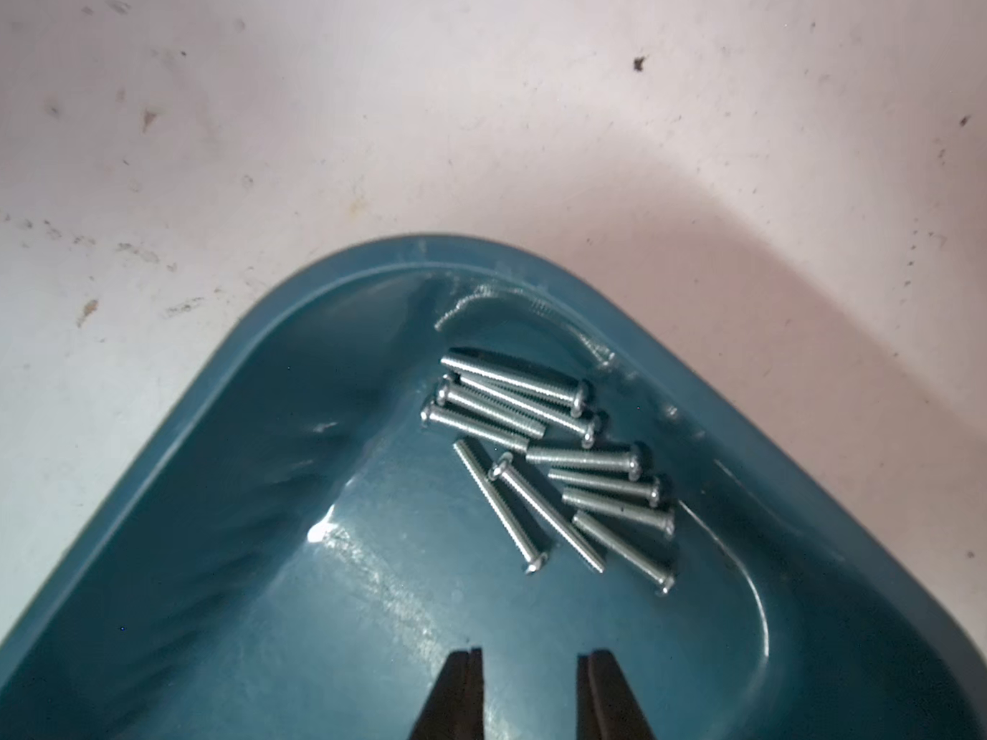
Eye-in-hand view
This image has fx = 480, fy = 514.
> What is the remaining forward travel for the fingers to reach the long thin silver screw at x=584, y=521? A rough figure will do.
5 cm forward.
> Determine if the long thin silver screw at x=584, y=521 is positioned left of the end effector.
No
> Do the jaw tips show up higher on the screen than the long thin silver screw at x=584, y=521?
No.
